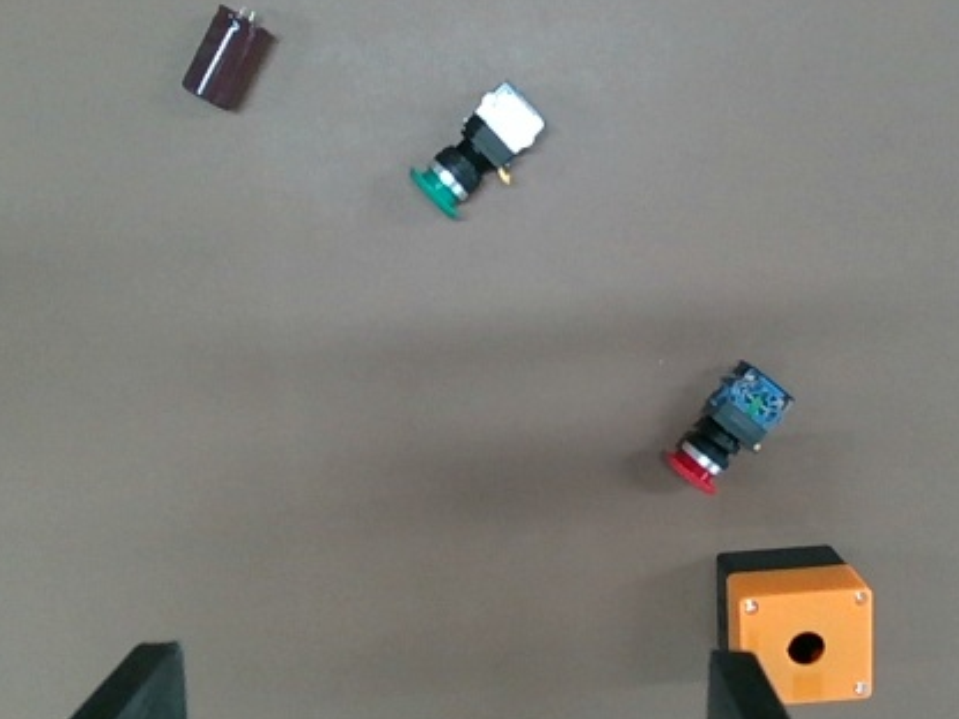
Q1. Along the line the hand is pointing, how far ahead of the fingertips does the orange box at column 803, row 627 lie? I need it in mm. Tell me briefly.
A1. About 334 mm, forward only.

Q2. How much left-right adjustment before the fingers are lined up with the orange box at column 803, row 627? I need it in mm. Tell me briefly.
A2. That's 182 mm right.

